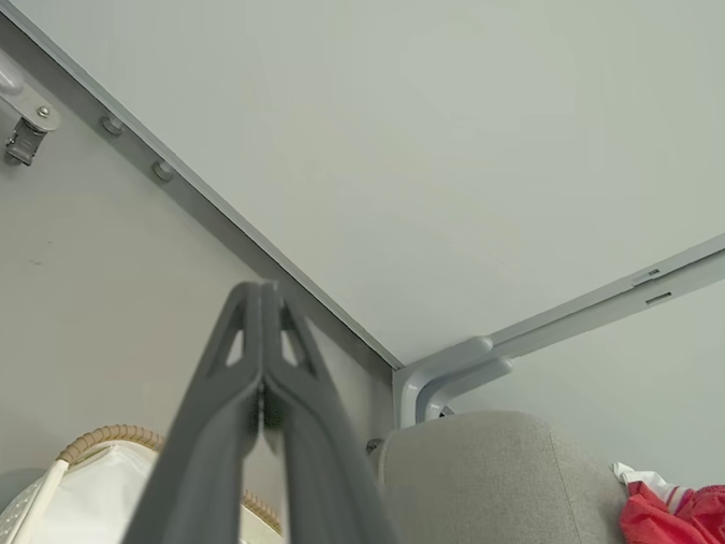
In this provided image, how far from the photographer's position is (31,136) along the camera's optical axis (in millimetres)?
582

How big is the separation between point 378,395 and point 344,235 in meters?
0.356

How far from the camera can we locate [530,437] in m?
0.689

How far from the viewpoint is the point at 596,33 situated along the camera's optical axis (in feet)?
2.206

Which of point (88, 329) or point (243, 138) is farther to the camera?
point (243, 138)

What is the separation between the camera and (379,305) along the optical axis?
91.3 centimetres

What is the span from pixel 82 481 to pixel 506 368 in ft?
2.545

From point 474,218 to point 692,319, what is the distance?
39.9cm

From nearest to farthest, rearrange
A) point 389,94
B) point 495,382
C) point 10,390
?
point 10,390
point 389,94
point 495,382

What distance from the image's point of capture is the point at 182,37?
2.142 feet

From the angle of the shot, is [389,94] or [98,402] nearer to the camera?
[98,402]

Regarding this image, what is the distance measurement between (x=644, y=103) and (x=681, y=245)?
0.236 metres

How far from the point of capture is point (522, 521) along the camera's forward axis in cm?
59.2

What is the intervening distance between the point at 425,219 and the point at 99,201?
19.00 inches

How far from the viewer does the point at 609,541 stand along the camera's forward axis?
0.591 meters

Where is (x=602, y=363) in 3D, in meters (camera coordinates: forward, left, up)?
(0.981, -0.406, -0.161)

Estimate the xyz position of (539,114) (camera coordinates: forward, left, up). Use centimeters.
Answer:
(72.7, -21.9, 19.8)

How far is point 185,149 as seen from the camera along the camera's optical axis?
741 mm

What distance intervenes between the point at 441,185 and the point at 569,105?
0.583 ft

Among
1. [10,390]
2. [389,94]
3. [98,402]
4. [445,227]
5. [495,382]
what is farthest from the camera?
[495,382]

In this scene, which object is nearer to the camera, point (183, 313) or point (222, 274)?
point (183, 313)

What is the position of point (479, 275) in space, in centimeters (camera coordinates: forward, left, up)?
(87.5, -18.0, -0.7)

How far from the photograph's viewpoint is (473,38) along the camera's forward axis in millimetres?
671
